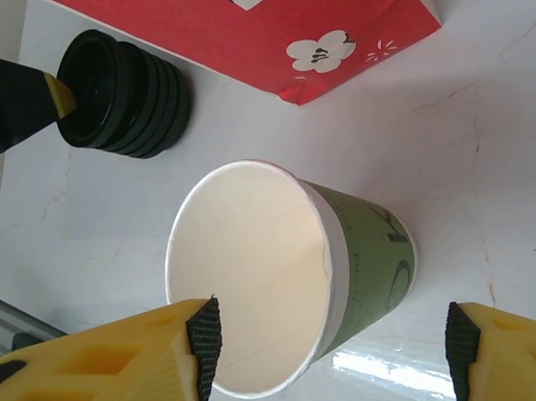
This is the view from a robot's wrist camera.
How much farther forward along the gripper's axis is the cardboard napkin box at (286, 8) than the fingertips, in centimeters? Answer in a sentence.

Looking down the gripper's axis, the fingertips are behind the cardboard napkin box at (286, 8) by 12.1 centimeters.

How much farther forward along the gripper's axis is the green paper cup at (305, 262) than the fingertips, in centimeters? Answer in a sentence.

Looking down the gripper's axis, the fingertips are behind the green paper cup at (305, 262) by 12.4 centimeters.

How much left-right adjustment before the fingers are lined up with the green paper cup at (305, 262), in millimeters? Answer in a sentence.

The arm's lateral step to align the jaws with the green paper cup at (305, 262) is 16 millimeters to the left.

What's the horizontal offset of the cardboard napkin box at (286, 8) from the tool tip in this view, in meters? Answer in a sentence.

The sideways correction needed to align the end effector with the cardboard napkin box at (286, 8) is 0.020 meters to the left.

